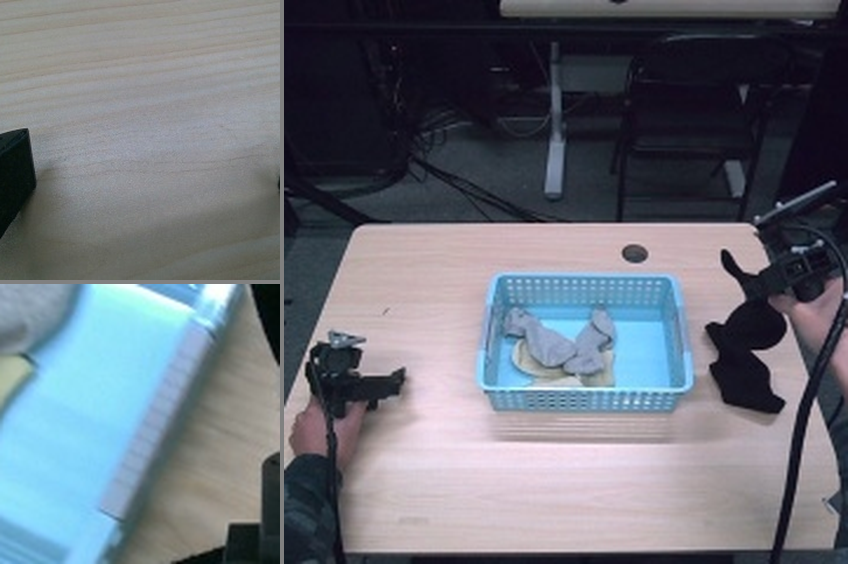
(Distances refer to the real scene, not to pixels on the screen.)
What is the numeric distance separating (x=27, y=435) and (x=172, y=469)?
0.079 meters

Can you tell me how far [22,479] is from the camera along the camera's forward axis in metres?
0.315

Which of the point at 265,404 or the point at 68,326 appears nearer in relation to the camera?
the point at 265,404

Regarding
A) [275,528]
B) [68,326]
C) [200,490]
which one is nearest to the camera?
[275,528]

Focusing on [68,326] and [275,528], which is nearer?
[275,528]

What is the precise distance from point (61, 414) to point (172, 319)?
78 mm

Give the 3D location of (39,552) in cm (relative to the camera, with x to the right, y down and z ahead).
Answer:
(-4.9, 6.6, 30.4)

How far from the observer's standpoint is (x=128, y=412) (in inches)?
12.10

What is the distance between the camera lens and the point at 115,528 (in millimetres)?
215

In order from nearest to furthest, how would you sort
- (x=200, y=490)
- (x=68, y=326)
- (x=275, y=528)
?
(x=275, y=528) → (x=200, y=490) → (x=68, y=326)

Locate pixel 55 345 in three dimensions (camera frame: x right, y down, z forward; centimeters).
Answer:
(-4.3, -4.2, 32.6)

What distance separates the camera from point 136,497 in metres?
0.218

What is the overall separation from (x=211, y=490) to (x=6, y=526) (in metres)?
0.107

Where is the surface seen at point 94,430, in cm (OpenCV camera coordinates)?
(-2.2, 0.4, 31.0)

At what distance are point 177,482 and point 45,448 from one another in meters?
0.072

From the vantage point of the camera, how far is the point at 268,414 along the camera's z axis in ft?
0.950

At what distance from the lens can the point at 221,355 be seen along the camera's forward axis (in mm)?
303

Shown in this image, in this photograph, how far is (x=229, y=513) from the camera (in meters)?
0.284

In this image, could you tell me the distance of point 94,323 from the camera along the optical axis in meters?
0.323

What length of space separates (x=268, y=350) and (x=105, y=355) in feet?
0.287

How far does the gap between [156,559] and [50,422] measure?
0.092 meters

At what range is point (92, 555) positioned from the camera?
0.213 m
